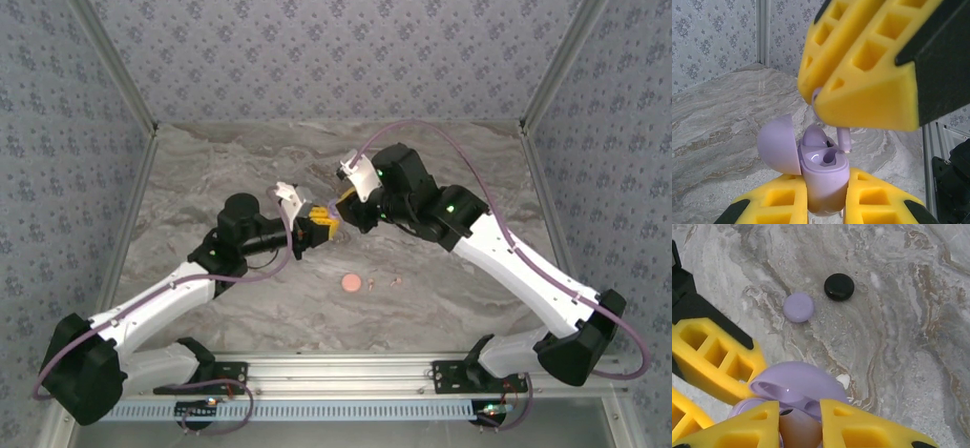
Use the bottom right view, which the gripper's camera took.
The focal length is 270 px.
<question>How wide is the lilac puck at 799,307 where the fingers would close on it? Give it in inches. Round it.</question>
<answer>2 inches.</answer>
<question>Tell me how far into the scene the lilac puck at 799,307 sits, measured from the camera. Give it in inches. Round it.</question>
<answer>17 inches.</answer>
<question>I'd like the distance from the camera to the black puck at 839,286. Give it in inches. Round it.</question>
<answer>17 inches.</answer>
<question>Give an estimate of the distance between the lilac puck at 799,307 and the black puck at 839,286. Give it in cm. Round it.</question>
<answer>7 centimeters.</answer>
